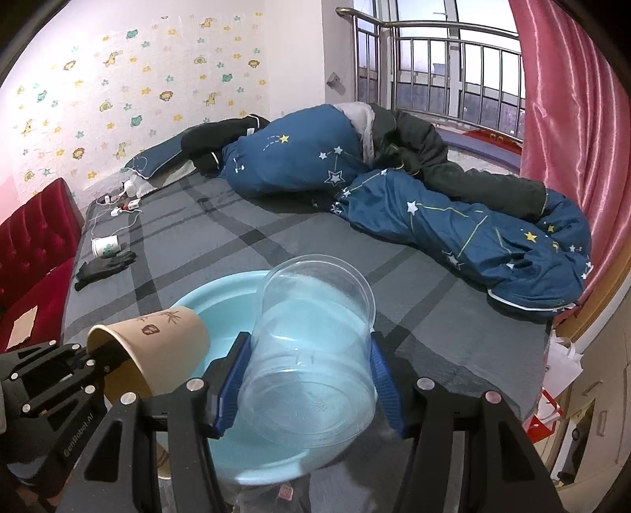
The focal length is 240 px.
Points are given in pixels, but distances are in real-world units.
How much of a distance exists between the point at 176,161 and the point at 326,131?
96.1 centimetres

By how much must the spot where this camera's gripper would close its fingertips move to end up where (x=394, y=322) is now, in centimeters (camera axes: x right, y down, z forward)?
(13.2, 4.2, 24.0)

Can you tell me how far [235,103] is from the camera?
1.451 metres

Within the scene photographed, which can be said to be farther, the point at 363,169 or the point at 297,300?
the point at 363,169

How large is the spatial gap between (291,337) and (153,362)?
3.32 inches

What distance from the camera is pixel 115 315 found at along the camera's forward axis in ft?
1.287

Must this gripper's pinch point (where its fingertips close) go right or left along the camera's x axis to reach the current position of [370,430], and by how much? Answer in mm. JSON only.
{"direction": "right", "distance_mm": 69}

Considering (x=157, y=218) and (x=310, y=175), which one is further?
(x=157, y=218)

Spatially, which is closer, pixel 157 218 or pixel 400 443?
pixel 400 443

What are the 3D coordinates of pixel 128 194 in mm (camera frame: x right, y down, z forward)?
(-987, -427, 980)

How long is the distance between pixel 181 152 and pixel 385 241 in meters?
1.134

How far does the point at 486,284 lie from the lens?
0.373 m

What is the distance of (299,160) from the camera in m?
0.550

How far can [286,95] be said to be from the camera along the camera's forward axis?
1426 millimetres

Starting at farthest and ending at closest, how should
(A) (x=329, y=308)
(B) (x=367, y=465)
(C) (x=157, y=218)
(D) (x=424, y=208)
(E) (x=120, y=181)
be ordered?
(E) (x=120, y=181) > (C) (x=157, y=218) > (D) (x=424, y=208) > (B) (x=367, y=465) > (A) (x=329, y=308)

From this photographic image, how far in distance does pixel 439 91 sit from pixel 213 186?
161.1 cm

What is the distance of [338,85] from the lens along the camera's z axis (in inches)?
47.84

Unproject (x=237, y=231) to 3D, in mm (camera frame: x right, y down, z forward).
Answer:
(-202, -113, 632)

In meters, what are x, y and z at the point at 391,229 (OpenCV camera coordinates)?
(0.178, -0.097, 0.512)

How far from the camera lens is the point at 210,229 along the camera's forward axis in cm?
65.4

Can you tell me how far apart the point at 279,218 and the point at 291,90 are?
134.4cm

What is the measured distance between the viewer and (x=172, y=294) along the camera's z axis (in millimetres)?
442

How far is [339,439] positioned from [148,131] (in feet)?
6.052

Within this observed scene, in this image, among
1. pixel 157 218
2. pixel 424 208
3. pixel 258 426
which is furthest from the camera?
pixel 157 218

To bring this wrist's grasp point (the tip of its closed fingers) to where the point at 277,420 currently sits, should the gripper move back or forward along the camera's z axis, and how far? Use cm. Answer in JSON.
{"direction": "back", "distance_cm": 3.9}

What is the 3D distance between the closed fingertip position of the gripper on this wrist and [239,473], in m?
0.135

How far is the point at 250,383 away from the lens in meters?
0.084
